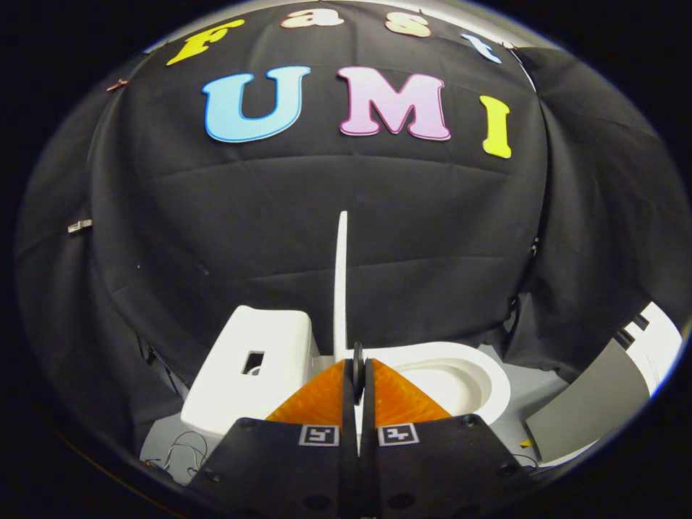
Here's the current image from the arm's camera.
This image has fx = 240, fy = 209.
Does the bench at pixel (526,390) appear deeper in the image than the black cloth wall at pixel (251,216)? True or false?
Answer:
True
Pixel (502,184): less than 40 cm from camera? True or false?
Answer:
False
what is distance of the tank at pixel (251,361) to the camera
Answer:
37.1 cm
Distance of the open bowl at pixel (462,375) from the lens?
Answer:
52.4 cm
